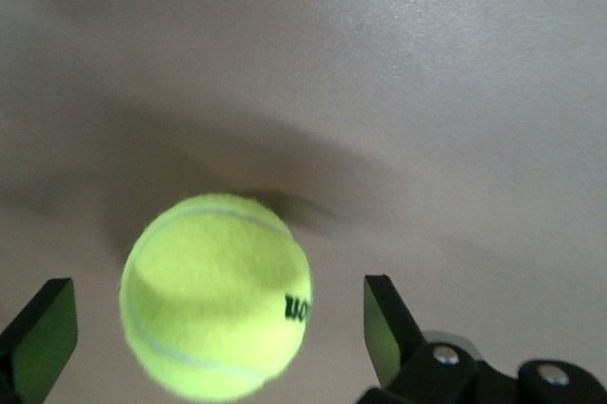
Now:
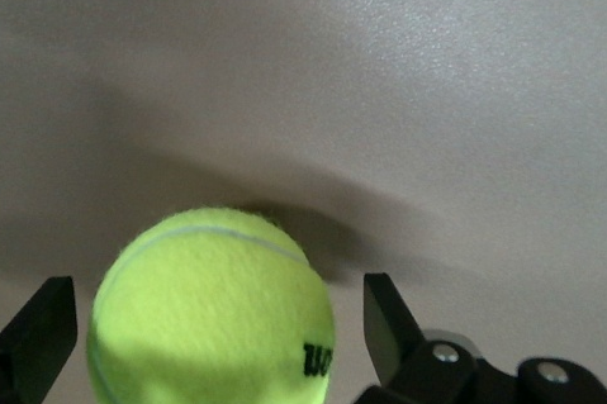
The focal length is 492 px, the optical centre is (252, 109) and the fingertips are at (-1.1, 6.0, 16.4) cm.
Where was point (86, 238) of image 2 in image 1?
[113, 187]
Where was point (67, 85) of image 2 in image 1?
[93, 56]
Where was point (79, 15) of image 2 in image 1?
out of view
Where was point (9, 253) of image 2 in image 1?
[48, 199]
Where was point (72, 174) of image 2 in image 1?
[101, 133]
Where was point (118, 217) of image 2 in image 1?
[140, 169]
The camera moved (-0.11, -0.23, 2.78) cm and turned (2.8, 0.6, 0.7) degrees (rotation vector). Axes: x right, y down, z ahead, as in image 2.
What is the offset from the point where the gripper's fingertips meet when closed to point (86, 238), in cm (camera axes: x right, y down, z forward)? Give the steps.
In image 1: (113, 187)
Lens distortion: small
Corrected for the turn = (113, 187) rotated by (-2.8, -0.6, -0.7) degrees = (107, 214)
Parallax in y = 214 − 238 = -24 px
Pixels from centre = 214 − 109 = 105 px
Depth = (focal length × move down − pixels from centre × move ahead) ÷ parallax = (492 × (-0.23) − 105 × 2.78) ÷ (-24) = (-113.16 − 291.9) ÷ (-24) = -405.06 ÷ (-24) = 16.9 cm
Right of the camera = (x − centre x) × depth ÷ focal length = (86 − 252) × 16.9 ÷ 492 = -5.7 cm
Down from the camera = (y − centre y) × depth ÷ focal length = (238 − 109) × 16.9 ÷ 492 = 4.4 cm
From the fingertips = (right, down, depth) − fingertips = (-5.7, 4.4, 16.9) − (-1.1, 6.0, 16.4) = (-4.6, -1.6, 0.5) cm
Between the fingers? maybe
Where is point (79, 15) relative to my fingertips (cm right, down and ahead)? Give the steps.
In image 1: out of view, so can't triangulate
Depth ≈ 14.5 cm
Right of the camera = (x − centre x) × depth ÷ focal length = (79 − 252) × 14.5 ÷ 492 = -5.1 cm
Down from the camera = (y − centre y) × depth ÷ focal length = (15 − 109) × 14.5 ÷ 492 = -2.8 cm
From the fingertips = (right, down, depth) − fingertips = (-5.1, -2.8, 14.5) − (-1.1, 6.0, 16.4) = (-4.0, -8.8, -1.9) cm
Between the fingers? no
